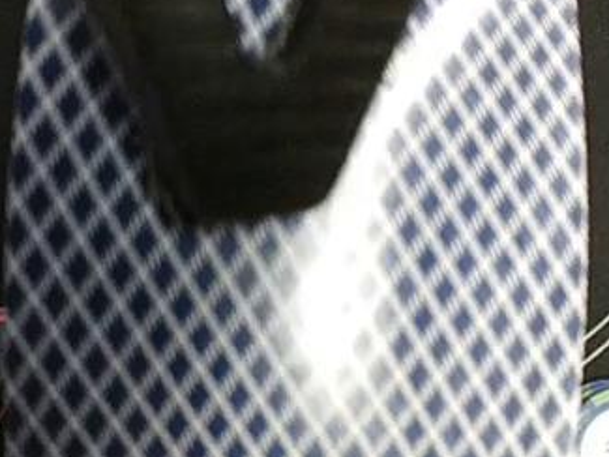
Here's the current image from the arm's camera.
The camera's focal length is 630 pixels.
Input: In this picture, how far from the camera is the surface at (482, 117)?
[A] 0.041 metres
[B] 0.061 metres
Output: B
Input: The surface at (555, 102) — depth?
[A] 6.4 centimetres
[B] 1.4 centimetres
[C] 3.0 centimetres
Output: A
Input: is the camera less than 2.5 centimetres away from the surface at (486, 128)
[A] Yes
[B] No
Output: B
